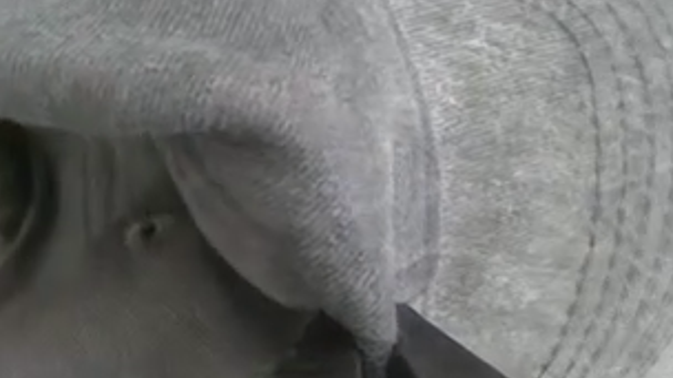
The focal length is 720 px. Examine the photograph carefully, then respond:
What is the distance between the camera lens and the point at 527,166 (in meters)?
0.129

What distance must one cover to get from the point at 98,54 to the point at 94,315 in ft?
0.188

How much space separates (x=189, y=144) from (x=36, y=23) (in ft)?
0.089

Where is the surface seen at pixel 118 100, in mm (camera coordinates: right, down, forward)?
(-28, -11, 91)

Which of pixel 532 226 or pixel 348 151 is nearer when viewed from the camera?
pixel 348 151

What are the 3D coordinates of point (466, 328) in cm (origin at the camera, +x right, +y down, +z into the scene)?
(2.2, 2.4, 12.7)

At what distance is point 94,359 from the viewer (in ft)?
0.417

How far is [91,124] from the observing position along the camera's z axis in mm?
94

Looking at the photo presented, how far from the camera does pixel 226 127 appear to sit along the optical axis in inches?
3.56

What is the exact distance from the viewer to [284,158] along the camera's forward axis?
0.299 feet

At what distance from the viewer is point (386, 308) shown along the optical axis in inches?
3.63

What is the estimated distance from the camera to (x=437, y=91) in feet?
0.395

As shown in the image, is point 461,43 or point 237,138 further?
point 461,43

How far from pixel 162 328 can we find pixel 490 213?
60 millimetres

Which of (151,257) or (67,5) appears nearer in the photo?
(67,5)

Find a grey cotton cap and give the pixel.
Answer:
(306, 78)

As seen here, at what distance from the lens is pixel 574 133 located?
13.2 cm

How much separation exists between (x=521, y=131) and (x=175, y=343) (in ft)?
0.231
